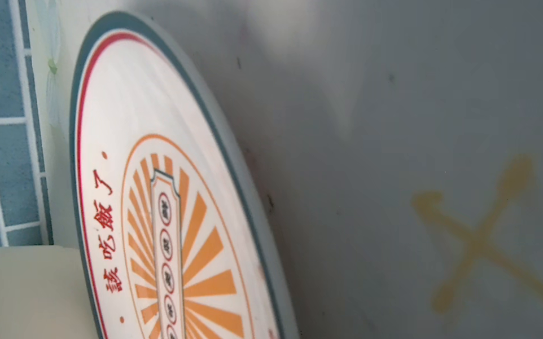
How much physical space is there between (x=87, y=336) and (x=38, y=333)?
0.081 ft

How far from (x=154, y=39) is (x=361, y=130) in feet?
0.22

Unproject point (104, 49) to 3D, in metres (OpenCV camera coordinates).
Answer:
(-0.055, -0.036, 0.137)

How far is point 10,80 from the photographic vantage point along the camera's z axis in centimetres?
38.5

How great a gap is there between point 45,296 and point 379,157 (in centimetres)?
21.5

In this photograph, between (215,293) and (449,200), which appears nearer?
(449,200)

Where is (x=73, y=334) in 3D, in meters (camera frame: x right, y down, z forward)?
(-0.110, 0.087, 0.204)

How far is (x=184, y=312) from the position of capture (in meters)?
0.14

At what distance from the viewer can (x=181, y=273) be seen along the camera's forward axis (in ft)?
0.45

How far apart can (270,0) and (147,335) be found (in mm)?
146

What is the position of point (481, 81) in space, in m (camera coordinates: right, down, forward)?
(0.029, -0.011, 0.054)

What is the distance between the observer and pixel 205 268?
0.12 metres

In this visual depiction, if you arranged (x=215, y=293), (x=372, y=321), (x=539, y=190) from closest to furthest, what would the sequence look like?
1. (x=539, y=190)
2. (x=372, y=321)
3. (x=215, y=293)

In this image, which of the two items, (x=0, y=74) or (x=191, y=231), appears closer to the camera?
(x=191, y=231)

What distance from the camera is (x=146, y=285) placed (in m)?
0.17

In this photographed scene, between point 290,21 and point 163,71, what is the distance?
0.05 meters

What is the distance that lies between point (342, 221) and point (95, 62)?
11.3cm

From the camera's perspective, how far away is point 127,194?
168 millimetres

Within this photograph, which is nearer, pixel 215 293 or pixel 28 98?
pixel 215 293

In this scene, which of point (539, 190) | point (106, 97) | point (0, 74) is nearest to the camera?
point (539, 190)

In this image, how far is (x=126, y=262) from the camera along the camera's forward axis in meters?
0.18

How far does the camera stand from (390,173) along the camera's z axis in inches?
2.63

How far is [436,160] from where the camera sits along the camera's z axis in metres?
0.06
